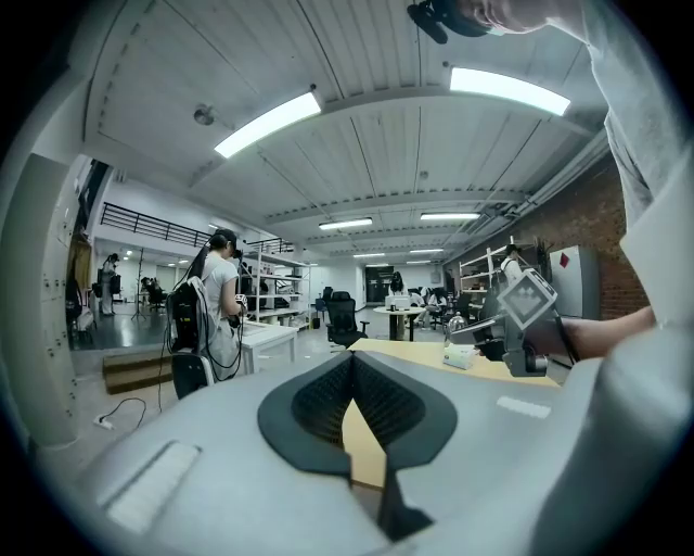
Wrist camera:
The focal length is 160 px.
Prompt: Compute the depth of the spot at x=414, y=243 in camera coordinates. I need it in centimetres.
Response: ~477.4 cm

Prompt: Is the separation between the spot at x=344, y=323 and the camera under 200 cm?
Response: no

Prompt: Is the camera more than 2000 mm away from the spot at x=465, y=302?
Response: yes

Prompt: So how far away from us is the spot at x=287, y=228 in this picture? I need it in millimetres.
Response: ~4189 mm

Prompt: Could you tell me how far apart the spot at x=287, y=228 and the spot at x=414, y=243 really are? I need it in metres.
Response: ~3.748 m

